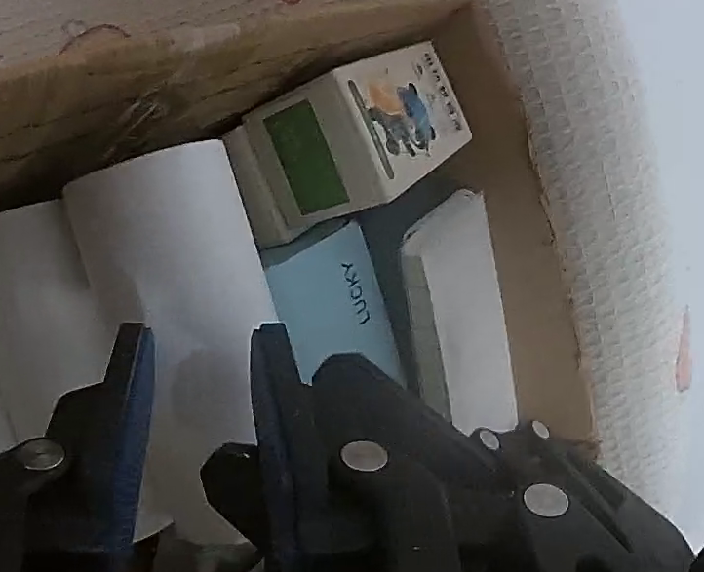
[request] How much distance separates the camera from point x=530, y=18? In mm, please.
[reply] around 245 mm
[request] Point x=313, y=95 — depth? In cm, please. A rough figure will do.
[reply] around 20 cm
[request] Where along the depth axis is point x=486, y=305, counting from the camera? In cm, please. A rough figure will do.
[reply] around 28 cm
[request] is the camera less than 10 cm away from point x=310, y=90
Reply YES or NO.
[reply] NO
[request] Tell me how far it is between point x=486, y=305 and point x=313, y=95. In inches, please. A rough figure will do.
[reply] around 5 in
